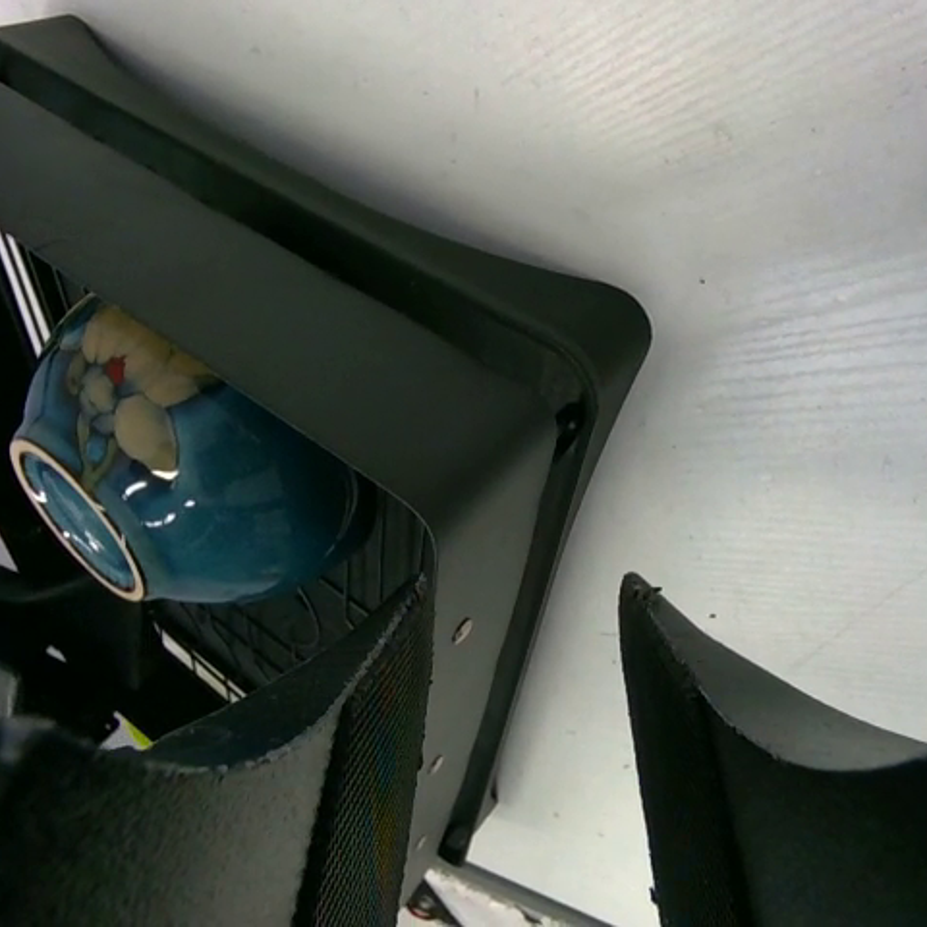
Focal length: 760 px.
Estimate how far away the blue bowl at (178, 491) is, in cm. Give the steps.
True span ≈ 10.0 cm
Opposite edges: (29, 388), (305, 580)
Apparent span = √((305 − 29)² + (580 − 388)²) = 336 px
Depth = focal length × true span ÷ apparent span = 760 × 10.0 ÷ 336 = 22.6 cm
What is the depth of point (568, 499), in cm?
23.0
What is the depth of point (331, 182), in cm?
26.7
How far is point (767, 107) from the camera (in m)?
0.173
